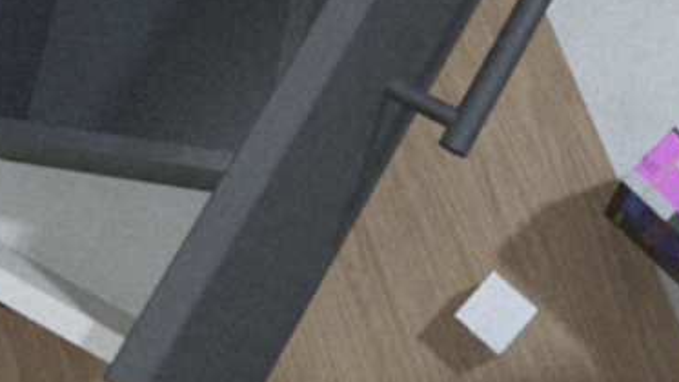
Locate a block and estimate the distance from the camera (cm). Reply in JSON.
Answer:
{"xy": [496, 313], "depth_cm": 61.4}

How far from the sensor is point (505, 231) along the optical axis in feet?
2.142

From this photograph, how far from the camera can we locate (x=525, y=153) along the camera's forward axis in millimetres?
660

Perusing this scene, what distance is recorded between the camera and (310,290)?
454 millimetres

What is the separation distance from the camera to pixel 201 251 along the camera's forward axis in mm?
323

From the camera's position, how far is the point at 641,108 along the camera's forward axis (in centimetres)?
65.9
